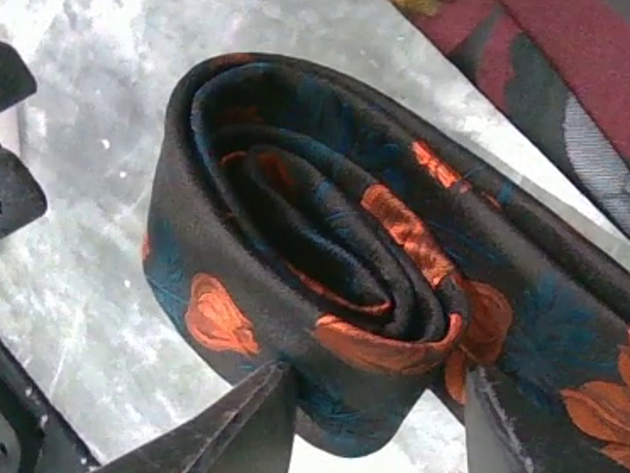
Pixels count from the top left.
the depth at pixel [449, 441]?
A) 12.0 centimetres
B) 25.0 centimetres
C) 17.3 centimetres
C
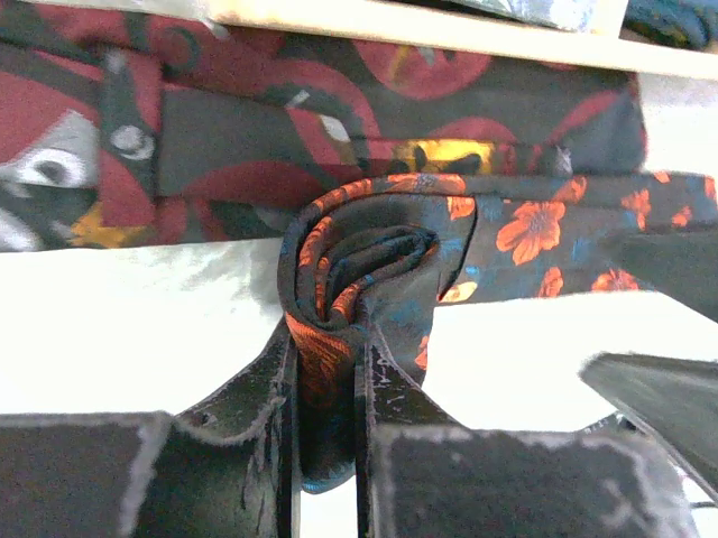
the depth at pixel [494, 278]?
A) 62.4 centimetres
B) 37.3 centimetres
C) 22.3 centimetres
C
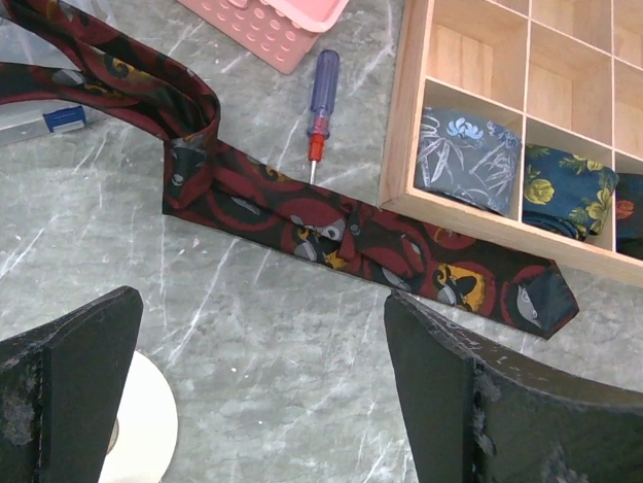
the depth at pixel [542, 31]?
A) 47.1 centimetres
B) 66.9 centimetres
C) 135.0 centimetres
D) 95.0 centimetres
A
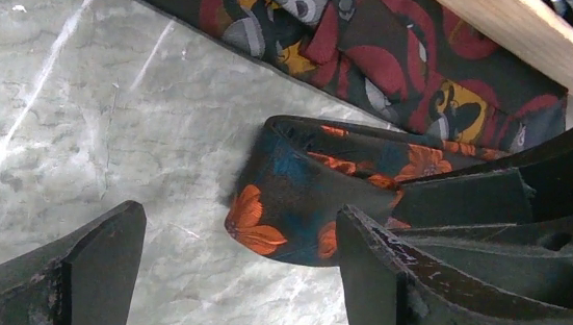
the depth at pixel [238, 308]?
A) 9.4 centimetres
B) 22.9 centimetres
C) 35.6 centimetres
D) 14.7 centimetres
B
